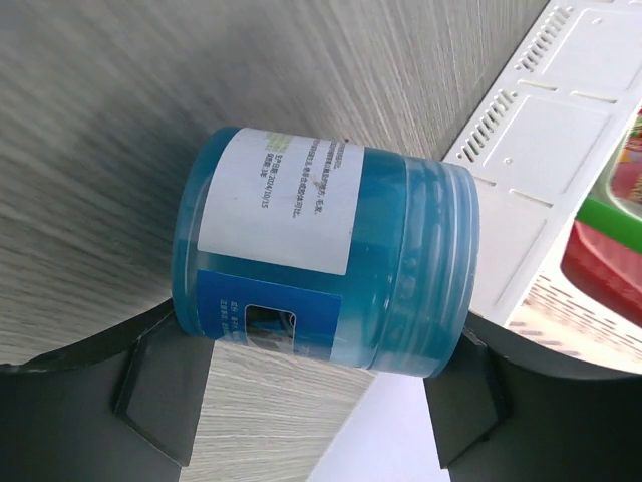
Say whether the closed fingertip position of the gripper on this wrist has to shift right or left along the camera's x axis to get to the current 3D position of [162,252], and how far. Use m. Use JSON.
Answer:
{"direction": "left", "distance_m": 0.054}

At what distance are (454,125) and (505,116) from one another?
3.5cm

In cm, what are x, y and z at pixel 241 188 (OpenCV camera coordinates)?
(-1.8, -1.2, 8.9)

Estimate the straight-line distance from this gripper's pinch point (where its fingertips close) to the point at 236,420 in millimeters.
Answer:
125

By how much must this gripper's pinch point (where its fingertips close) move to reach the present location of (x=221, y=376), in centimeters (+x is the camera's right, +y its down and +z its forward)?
(-4.8, 5.0, 4.7)

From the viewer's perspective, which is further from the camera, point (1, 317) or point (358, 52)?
point (358, 52)

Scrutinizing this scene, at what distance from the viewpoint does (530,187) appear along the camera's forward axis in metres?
0.242

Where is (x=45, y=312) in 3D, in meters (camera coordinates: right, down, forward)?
(-0.083, 0.022, 0.117)

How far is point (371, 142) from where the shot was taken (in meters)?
0.205

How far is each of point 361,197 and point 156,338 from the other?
2.27 inches

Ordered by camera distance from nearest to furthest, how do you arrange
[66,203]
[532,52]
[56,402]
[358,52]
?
1. [56,402]
2. [66,203]
3. [358,52]
4. [532,52]

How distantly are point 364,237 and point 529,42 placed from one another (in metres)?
0.283

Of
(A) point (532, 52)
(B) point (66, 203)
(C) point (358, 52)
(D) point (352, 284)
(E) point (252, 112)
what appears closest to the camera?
(D) point (352, 284)

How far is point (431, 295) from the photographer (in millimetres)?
87

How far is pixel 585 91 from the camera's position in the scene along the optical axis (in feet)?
0.828

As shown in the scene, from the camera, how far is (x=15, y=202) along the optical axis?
9.9cm

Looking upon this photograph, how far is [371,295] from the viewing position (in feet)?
0.281

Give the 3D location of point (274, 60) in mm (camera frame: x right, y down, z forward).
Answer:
(-17, -63, 138)

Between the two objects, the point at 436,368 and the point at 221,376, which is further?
the point at 221,376

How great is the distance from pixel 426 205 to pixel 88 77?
0.090m

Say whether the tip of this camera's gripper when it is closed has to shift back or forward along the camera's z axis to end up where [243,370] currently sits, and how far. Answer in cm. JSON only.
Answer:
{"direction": "forward", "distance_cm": 6.0}

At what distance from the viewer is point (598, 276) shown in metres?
0.295

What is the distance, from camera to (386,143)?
8.49 inches

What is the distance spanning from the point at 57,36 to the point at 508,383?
0.402 feet

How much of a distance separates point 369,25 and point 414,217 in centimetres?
11.6

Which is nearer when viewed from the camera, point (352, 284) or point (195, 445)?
point (352, 284)

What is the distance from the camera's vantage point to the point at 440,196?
0.298ft
